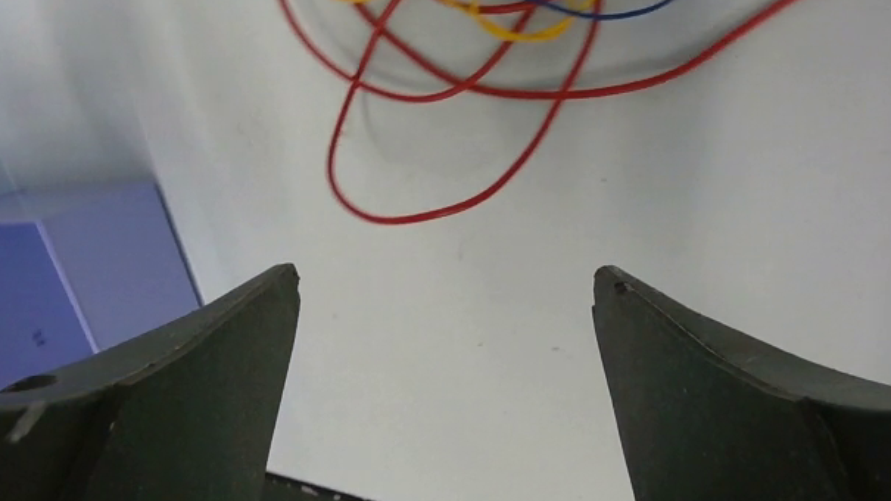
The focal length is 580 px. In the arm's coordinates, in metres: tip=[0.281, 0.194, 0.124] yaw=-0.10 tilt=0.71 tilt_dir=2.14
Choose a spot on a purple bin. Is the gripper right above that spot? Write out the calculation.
Purple bin: pixel (77, 268)
Where the gripper would land: (569, 173)
Gap right in the image ≈ -0.250 m
Gap up in the image ≈ -0.067 m
Image right, in the arm's axes = (cos(yaw), sin(yaw)) = (cos(-0.10), sin(-0.10)) = (0.995, -0.100)
Image up, in the arm's axes = (-sin(yaw), cos(yaw)) = (0.100, 0.995)
Move = gap right · image right + gap up · image up = -0.250 · (0.995, -0.100) + (-0.067) · (0.100, 0.995) = (-0.255, -0.042) m
Goal = tip + move = (0.281, 0.194) + (-0.255, -0.042) = (0.026, 0.152) m
Length of the move = √((-0.255)² + (-0.042)²) = 0.258 m
Lined up (within 0.02 m)? 0.258 ≥ 0.02, so no
